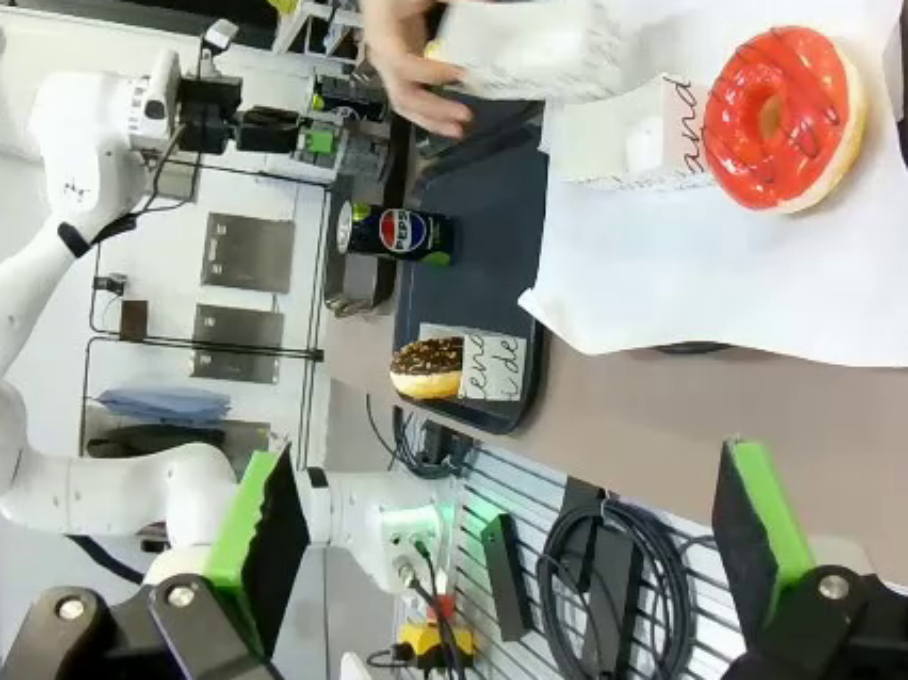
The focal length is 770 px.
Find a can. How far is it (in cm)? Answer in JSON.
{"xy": [391, 233], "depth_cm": 75.8}
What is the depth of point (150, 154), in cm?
80.6
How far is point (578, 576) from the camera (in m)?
0.733
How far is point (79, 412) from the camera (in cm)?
322.5
